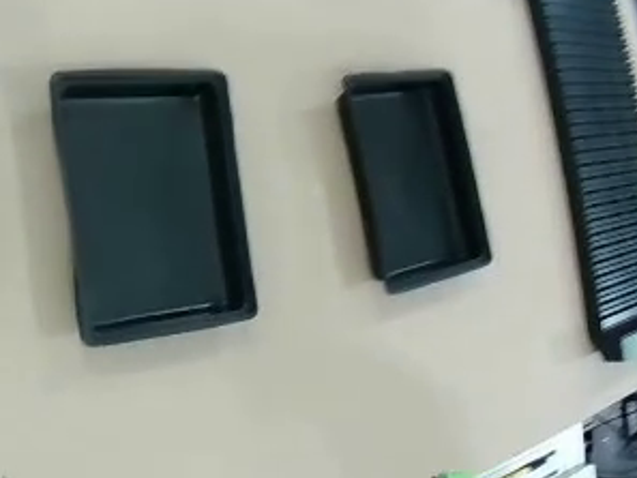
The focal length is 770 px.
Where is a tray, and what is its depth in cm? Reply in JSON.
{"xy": [144, 138], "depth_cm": 57.2}
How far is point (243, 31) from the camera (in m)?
0.625
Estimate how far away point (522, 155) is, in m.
0.783
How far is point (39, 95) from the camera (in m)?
0.537
